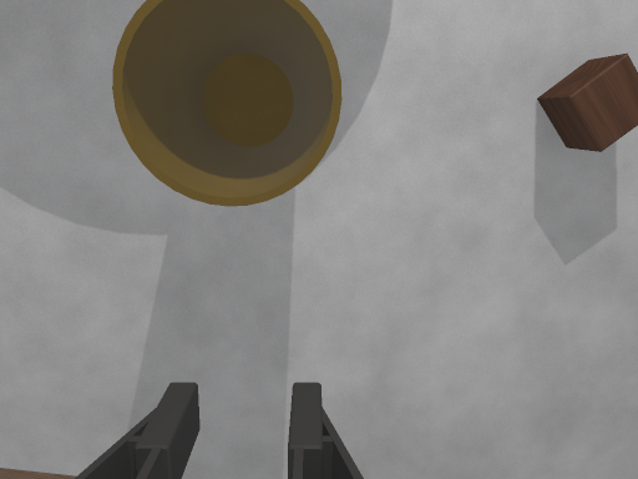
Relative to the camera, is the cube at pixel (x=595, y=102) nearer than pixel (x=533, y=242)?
yes
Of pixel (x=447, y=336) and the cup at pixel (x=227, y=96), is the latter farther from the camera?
no
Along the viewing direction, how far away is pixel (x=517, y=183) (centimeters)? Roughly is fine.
about 27 cm
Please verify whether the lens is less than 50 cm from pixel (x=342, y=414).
yes
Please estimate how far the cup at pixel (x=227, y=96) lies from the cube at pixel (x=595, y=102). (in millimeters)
about 173 mm
